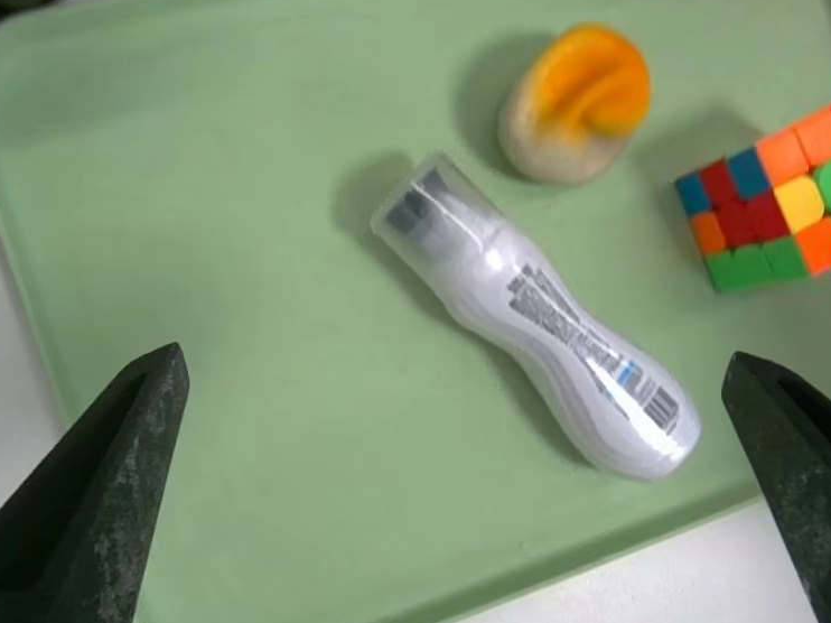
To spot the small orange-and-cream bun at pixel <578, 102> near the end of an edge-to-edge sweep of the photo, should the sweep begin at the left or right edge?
Left
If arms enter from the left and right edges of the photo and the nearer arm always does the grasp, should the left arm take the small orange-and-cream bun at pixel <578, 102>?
No
